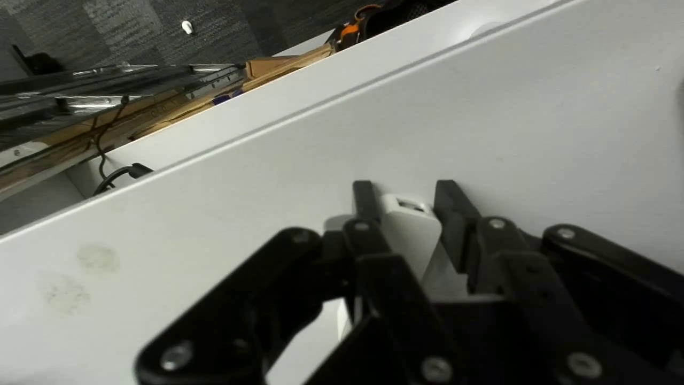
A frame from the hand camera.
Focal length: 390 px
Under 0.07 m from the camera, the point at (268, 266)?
no
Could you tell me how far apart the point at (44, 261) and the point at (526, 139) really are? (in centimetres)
22.9 cm
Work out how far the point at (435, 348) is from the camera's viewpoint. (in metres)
0.071 m
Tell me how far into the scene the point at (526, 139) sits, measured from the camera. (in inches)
6.5 in
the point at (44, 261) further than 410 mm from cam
no
